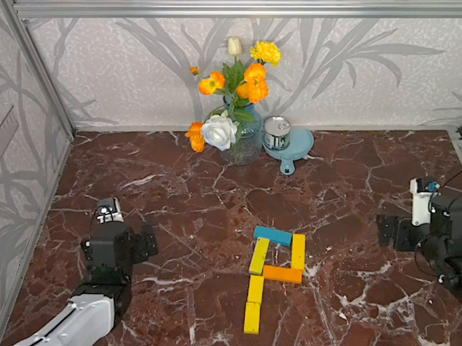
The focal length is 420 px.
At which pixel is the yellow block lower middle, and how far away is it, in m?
(256, 282), 0.917 m
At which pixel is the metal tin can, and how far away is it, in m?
(278, 129), 1.162 m
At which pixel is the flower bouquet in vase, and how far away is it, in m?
(233, 130), 0.848 m
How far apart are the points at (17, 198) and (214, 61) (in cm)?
60.1
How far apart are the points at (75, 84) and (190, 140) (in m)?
0.47
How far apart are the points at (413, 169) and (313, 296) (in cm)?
47.7
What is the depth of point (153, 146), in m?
1.21
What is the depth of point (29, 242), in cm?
105.7
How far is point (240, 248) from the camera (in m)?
0.99
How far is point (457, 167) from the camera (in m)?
1.17
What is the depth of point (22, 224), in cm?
104.3
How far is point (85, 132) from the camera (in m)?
1.24
